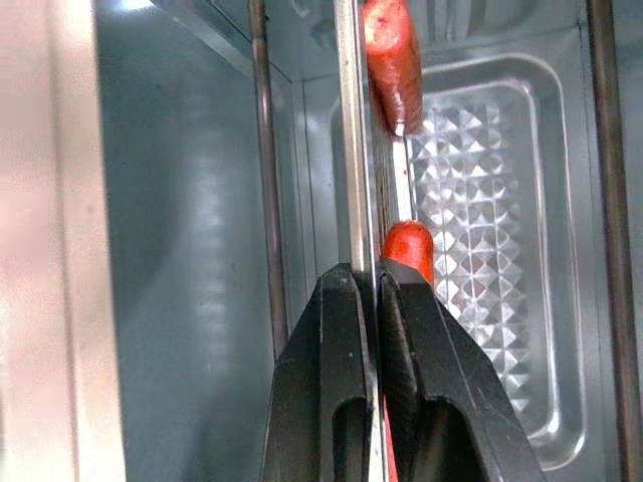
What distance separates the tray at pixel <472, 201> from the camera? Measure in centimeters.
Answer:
28.0 centimeters.
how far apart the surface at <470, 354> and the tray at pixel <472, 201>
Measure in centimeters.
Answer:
23.7 centimeters.
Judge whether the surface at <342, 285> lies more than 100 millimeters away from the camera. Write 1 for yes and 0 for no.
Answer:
0
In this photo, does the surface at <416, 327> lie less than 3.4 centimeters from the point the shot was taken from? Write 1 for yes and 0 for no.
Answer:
0
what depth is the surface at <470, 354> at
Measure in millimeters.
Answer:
64 millimeters.
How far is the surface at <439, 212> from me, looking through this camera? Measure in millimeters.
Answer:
273 millimeters.
